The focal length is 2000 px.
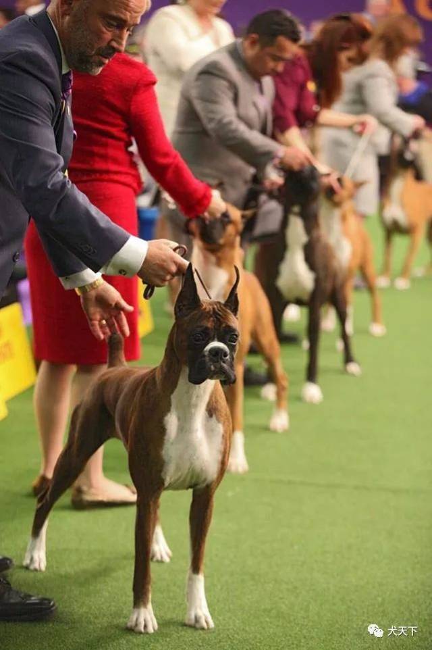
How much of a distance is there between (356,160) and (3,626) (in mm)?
9007

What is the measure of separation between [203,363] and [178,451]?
16.3 inches

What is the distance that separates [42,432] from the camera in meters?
6.80

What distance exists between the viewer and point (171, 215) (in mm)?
9234

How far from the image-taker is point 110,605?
5540mm

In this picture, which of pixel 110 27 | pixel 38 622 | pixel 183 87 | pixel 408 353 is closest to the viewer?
pixel 110 27

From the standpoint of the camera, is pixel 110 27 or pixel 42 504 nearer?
pixel 110 27

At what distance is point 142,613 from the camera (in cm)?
514

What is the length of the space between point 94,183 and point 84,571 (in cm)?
123

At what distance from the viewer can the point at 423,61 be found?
28483 mm

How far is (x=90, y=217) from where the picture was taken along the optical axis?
4446 mm

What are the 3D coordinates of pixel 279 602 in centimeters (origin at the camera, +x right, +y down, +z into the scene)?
(18, 78, 562)

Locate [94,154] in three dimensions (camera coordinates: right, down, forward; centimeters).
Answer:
(-38, -53, 628)

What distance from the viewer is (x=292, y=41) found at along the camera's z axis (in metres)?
8.54

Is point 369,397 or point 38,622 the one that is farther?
point 369,397

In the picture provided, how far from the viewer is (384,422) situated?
9.17m

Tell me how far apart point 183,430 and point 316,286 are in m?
4.76

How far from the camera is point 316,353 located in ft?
32.3

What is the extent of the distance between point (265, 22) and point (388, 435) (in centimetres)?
187

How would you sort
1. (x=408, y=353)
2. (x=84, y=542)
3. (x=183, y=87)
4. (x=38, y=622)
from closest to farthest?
1. (x=38, y=622)
2. (x=84, y=542)
3. (x=183, y=87)
4. (x=408, y=353)

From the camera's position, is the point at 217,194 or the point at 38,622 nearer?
the point at 38,622

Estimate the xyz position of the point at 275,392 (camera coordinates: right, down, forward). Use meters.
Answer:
(0.29, 0.33, 9.93)

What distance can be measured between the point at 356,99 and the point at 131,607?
9045 millimetres
